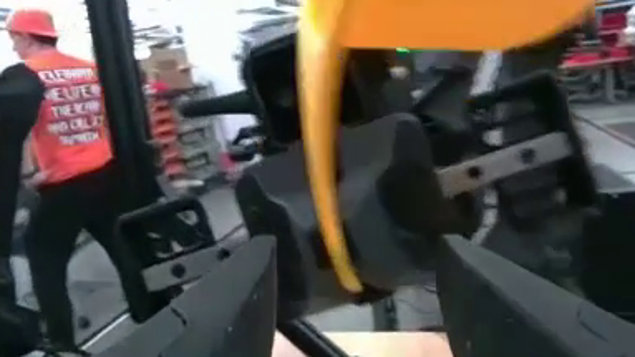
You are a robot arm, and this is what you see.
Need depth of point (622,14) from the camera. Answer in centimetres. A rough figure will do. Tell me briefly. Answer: From where the picture was taken, point (622,14) is about 540 cm away.
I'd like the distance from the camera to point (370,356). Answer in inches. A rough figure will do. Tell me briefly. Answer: The camera is separated from point (370,356) by 25 in.
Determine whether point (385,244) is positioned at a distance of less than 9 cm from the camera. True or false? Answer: false
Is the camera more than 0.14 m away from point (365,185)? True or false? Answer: true
